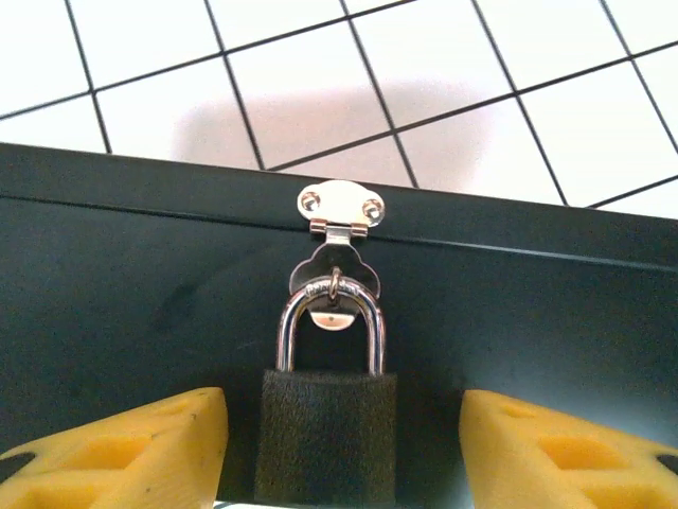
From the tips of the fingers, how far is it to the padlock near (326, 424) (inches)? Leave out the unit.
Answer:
0.6
